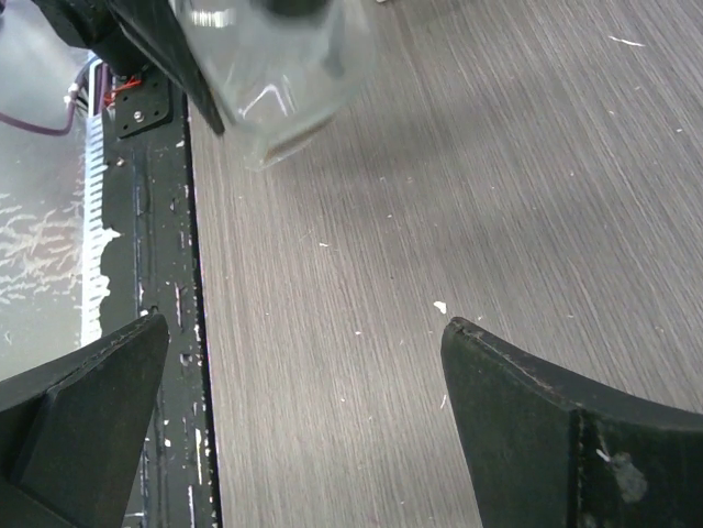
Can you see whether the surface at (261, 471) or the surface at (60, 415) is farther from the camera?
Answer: the surface at (261, 471)
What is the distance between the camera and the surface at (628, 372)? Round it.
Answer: 0.30 metres
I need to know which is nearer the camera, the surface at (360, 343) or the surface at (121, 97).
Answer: the surface at (360, 343)
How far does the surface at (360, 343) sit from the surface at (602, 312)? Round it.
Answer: 0.16 metres
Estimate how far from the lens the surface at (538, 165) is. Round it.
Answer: 0.36 metres
